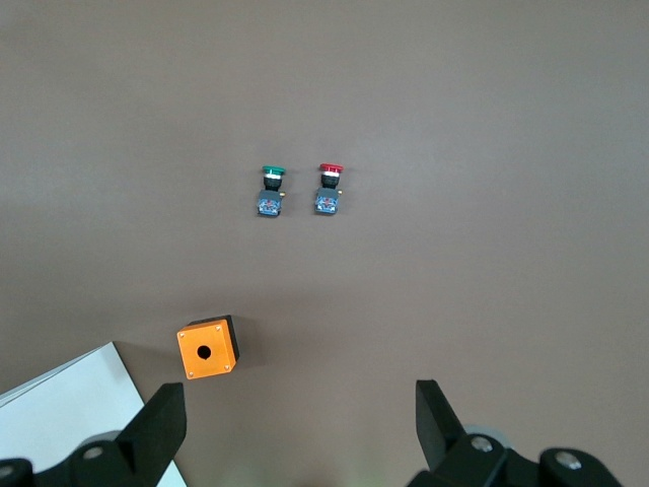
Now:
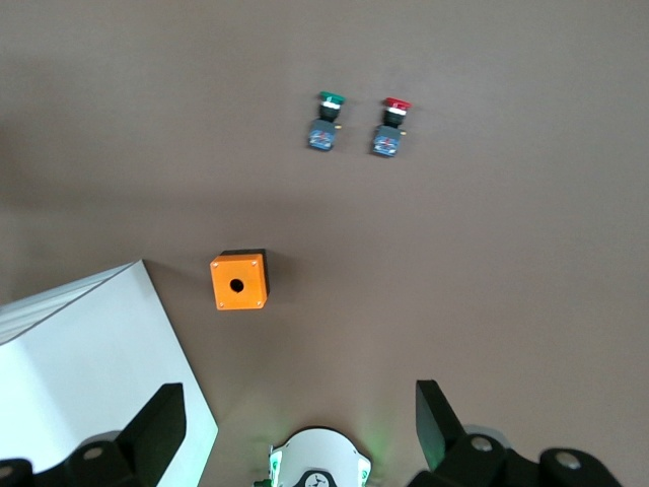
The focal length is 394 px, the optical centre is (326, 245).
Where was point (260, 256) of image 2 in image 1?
[224, 321]
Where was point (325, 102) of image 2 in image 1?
[267, 175]
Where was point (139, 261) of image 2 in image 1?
[109, 343]
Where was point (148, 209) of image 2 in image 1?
[116, 292]
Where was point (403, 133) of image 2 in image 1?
[339, 192]
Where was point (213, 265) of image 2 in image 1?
[180, 335]
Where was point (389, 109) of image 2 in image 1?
[325, 173]
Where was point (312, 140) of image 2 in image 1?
[261, 208]
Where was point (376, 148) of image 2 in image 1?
[319, 208]
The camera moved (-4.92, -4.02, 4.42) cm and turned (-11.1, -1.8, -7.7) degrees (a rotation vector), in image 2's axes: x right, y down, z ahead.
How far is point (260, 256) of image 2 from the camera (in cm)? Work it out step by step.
In image 1: (224, 321)
Lens distortion: small
Without the rotation = (224, 321) rotated by (11.1, 1.8, 7.7) degrees = (235, 231)
Parallax in x = 235 - 260 = -25 px
Pixels from centre = 235 - 326 = -91 px
Depth = (focal length * move right - pixels from centre * move ahead) / parallax = (394 * (-4.92) - (-91) * 4.42) / (-25) = (-1938.48 - (-402.22)) / (-25) = -1536.26 / (-25) = 61.5 cm
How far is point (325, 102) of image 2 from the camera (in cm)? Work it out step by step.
In image 1: (267, 175)
Lens distortion: small
Without the rotation = (267, 175) rotated by (11.1, 1.8, 7.7) degrees = (292, 86)
Parallax in x = 292 - 325 = -33 px
Pixels from centre = 292 - 326 = -34 px
Depth = (focal length * move right - pixels from centre * move ahead) / parallax = (394 * (-4.92) - (-34) * 4.42) / (-33) = (-1938.48 - (-150.28)) / (-33) = -1788.2 / (-33) = 54.2 cm
